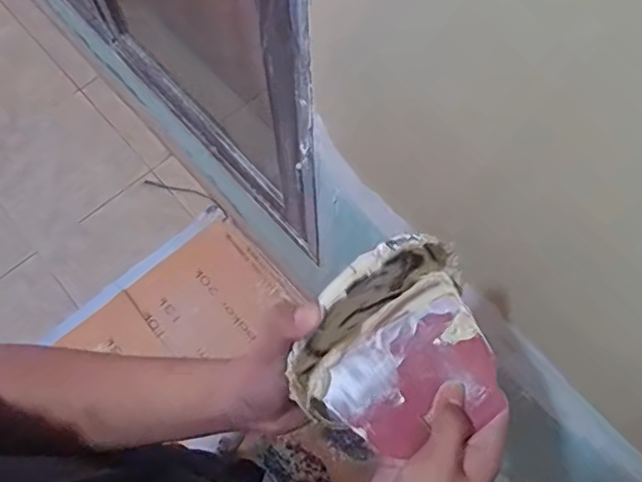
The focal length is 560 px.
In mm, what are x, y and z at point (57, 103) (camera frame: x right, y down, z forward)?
(-782, -410, 1670)

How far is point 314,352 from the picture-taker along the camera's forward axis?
1.238 ft

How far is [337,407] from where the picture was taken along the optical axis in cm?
37.9

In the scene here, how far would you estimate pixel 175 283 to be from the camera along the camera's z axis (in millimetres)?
1509

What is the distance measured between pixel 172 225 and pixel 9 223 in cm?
45.5

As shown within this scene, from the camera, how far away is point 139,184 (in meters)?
1.624

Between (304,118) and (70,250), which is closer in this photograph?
(304,118)

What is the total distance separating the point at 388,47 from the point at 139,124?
1.210 m

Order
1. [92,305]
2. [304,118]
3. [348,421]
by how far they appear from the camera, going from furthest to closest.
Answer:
[92,305] > [304,118] > [348,421]

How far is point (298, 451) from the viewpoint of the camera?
1355 millimetres

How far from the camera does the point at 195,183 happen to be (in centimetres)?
159.2

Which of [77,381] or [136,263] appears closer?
[77,381]

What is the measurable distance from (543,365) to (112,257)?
1.260 m

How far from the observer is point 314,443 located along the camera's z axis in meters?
1.359

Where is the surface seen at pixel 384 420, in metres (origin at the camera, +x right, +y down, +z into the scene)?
(0.043, 0.121, 0.378)

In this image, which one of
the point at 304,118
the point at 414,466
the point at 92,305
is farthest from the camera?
the point at 92,305

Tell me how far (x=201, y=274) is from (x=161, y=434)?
114.5 cm

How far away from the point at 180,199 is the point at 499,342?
46.13 inches

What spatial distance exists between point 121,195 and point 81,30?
451mm

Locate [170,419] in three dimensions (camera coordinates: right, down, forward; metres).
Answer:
(-0.105, 0.125, 0.393)

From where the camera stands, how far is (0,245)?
1556mm

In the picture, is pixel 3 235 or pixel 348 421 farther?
pixel 3 235

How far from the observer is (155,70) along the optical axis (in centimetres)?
132.1
